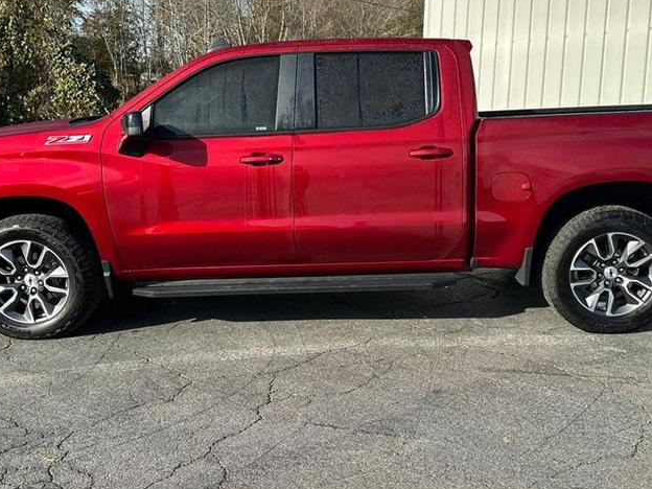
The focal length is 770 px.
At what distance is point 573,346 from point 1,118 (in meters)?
18.0

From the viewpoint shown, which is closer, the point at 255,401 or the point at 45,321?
the point at 255,401

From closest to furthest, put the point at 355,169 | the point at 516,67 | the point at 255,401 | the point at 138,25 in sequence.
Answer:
the point at 255,401, the point at 355,169, the point at 516,67, the point at 138,25

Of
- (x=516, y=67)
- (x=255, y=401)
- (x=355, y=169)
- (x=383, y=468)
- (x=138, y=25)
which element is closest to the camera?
(x=383, y=468)

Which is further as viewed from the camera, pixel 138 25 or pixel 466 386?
pixel 138 25

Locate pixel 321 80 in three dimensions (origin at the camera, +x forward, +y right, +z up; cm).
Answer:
(511, -3, 108)

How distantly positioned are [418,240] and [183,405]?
1.91m

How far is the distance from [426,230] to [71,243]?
7.61 ft

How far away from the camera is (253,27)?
121ft

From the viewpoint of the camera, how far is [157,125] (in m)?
5.03

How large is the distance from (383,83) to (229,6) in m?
33.0

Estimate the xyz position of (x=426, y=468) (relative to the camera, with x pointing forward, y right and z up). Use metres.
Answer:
(3.36, 0.44, -0.98)

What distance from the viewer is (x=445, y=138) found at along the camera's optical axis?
4.99m

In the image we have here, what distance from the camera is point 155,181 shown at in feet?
16.4

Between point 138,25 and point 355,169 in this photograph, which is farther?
point 138,25

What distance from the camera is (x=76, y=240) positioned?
510 centimetres

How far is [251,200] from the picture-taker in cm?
500

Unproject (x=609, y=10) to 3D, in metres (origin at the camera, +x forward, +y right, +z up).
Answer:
(9.99, 3.73, 3.07)

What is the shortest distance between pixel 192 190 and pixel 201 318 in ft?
3.70

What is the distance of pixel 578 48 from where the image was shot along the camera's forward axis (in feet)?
34.4

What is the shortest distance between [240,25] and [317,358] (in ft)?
111

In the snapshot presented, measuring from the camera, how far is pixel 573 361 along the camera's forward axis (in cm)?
467

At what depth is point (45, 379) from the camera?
4491mm
